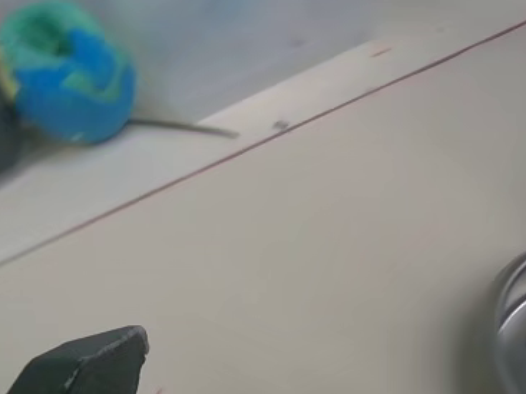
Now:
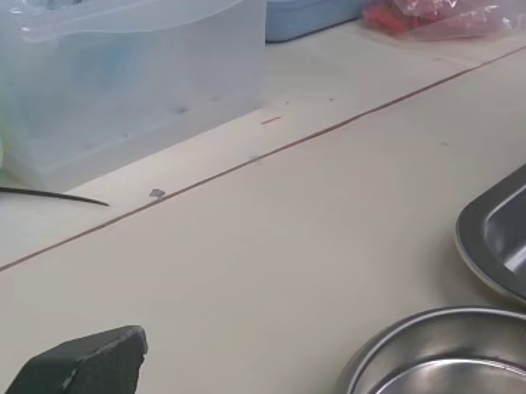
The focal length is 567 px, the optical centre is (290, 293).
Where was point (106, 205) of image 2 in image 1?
[235, 136]
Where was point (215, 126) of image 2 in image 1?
[327, 59]
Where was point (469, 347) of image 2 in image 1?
out of view
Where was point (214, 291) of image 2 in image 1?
[348, 217]
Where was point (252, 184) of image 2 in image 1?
[371, 115]
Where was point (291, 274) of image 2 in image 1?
[420, 202]
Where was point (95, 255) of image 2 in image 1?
[231, 183]
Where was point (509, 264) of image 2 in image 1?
out of view
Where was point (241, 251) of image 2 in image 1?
[369, 180]
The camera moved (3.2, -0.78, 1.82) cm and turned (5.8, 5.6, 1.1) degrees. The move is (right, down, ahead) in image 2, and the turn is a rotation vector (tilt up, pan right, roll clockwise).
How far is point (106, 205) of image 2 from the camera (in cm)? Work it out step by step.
In image 1: (235, 136)
Lens distortion: small
Corrected for the turn = (235, 136) rotated by (-5.8, -5.6, -1.1) degrees = (178, 196)
Shift in x = 178 - 106 = 72 px
Pixels from centre = 178 - 290 = -112 px
Depth = (focal length * move right - pixels from centre * move ahead) / shift = (567 * 3.2 - (-112) * 1.82) / 72 = (1814.4 - (-203.84)) / 72 = 2018.24 / 72 = 28.0 cm
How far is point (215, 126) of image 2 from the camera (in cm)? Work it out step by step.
In image 1: (327, 59)
Lens distortion: small
Corrected for the turn = (327, 59) rotated by (-5.8, -5.6, -1.1) degrees = (267, 124)
Shift in x = 267 - 215 = 52 px
Pixels from centre = 267 - 290 = -23 px
Depth = (focal length * move right - pixels from centre * move ahead) / shift = (567 * 3.2 - (-23) * 1.82) / 52 = (1814.4 - (-41.86)) / 52 = 1856.26 / 52 = 35.7 cm
